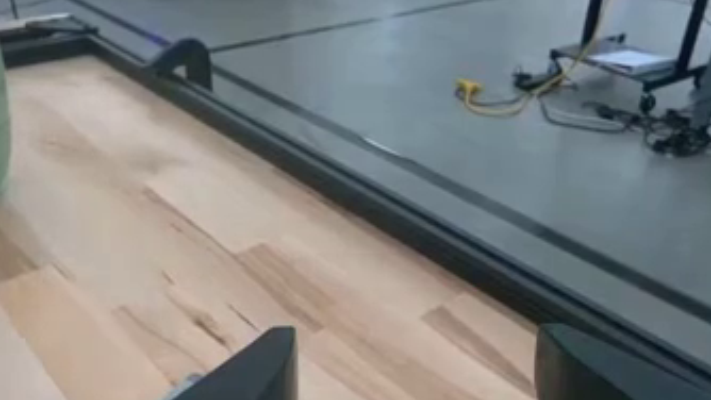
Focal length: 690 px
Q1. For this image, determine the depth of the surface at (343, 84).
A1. 3186 millimeters

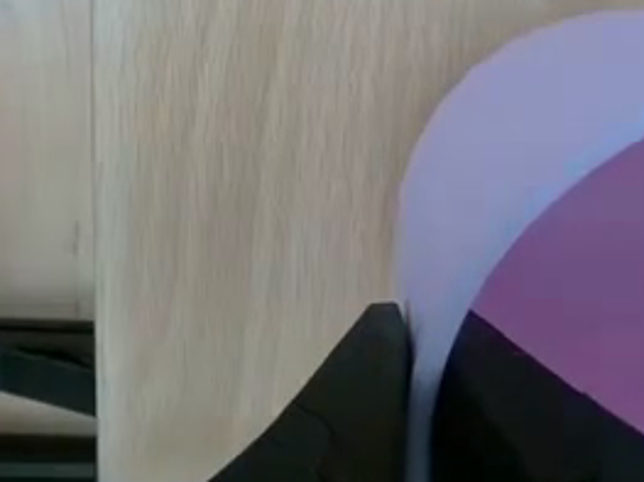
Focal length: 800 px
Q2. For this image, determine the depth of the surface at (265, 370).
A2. 181 millimeters

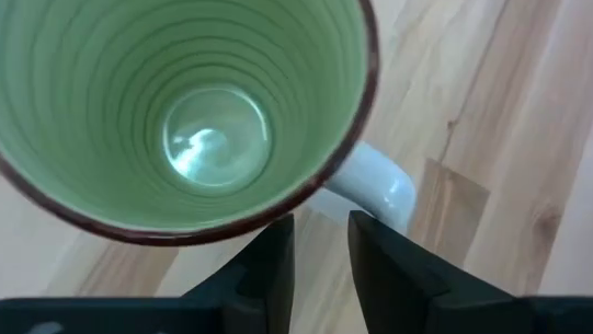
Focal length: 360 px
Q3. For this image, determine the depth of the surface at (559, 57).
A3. 217 millimeters

